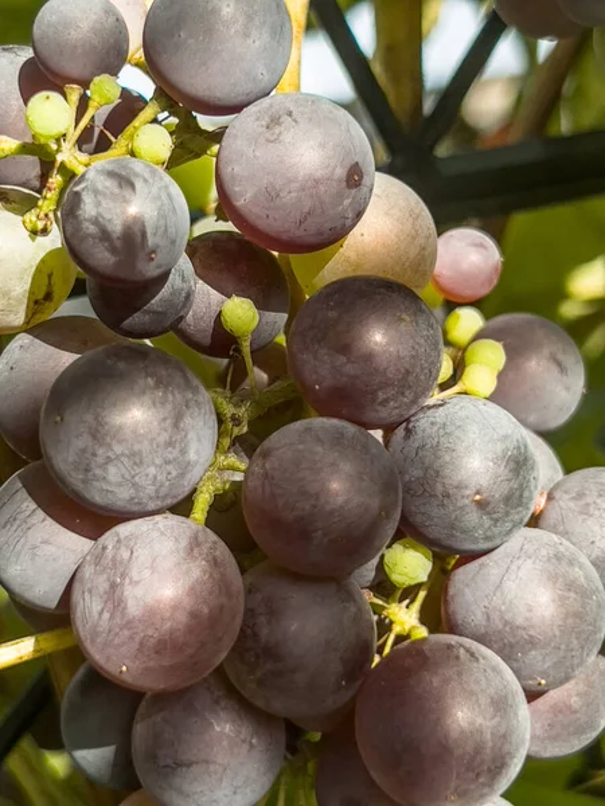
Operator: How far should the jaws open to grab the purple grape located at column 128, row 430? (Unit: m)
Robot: 0.018 m
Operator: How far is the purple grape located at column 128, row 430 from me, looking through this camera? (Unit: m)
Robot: 0.147 m
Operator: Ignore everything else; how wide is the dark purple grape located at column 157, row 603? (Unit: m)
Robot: 0.017 m
